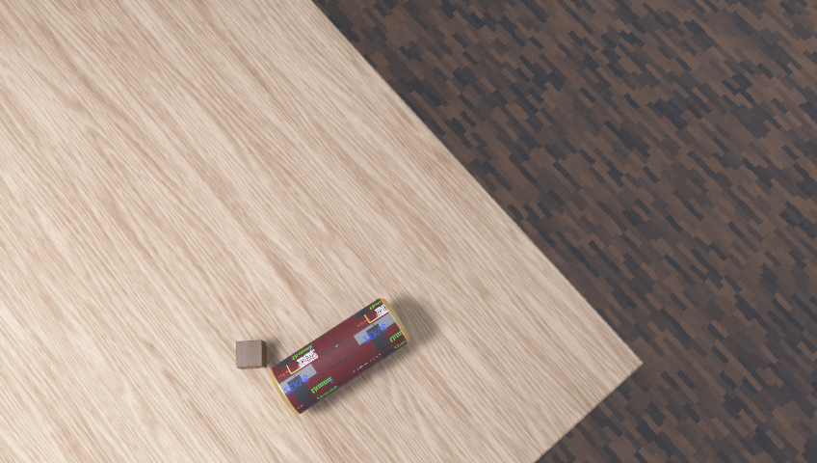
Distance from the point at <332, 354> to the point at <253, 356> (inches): 3.4
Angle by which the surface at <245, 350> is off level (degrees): 0
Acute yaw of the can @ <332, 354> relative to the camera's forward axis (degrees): 59
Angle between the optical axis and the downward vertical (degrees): 14
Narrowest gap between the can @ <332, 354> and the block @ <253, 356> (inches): 0.4
